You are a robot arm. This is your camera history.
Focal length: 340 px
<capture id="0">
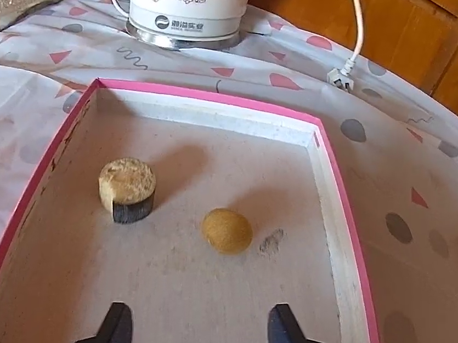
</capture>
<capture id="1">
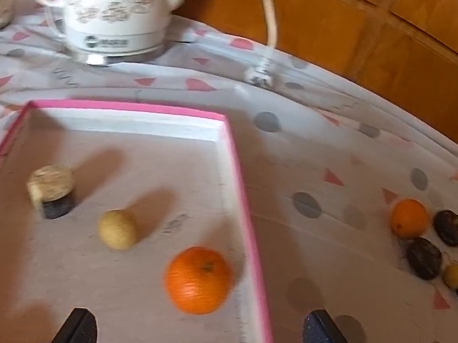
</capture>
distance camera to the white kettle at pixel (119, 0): 32.6 cm.
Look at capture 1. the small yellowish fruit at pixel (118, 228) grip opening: 2.5 cm.
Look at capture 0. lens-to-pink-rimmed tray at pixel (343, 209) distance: 19.6 cm.
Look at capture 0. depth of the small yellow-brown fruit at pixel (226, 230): 17.9 cm.
